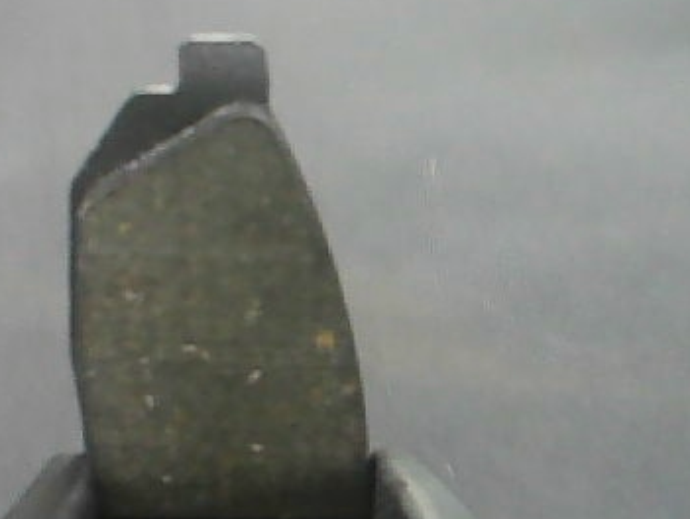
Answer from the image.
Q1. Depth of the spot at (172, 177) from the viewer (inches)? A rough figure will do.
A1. 5in

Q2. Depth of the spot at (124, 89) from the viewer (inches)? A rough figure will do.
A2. 24in

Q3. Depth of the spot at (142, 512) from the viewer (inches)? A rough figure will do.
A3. 4in

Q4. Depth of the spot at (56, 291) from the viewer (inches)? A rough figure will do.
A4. 18in

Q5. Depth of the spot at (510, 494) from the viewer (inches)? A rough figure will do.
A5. 16in

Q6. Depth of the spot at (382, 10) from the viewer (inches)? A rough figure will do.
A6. 29in

